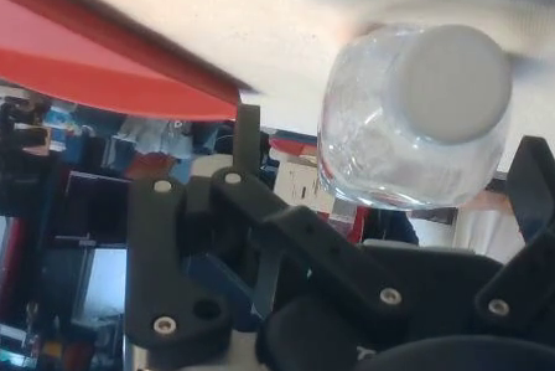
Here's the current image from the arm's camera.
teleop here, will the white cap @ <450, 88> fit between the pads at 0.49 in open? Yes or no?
No

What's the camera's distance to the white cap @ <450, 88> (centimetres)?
Looks like 19.7 cm.

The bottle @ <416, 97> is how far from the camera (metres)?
That's 0.200 m.

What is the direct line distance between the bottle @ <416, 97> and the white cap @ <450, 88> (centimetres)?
My estimate is 0.9 cm.

